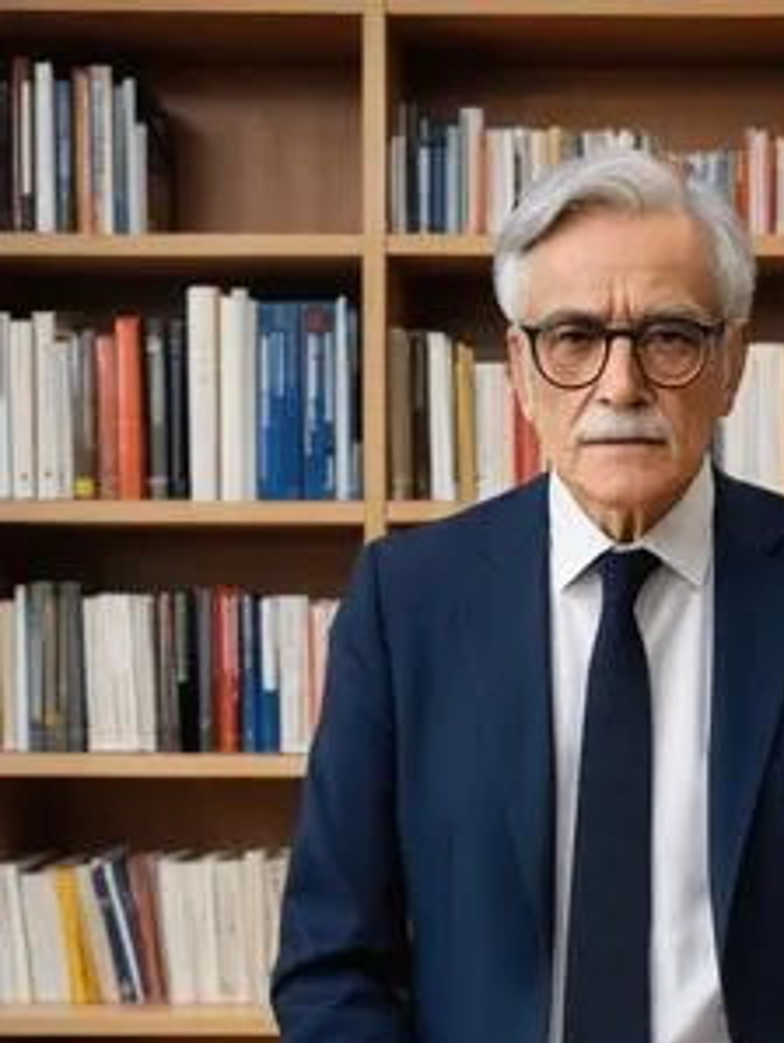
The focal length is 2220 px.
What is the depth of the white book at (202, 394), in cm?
321.1
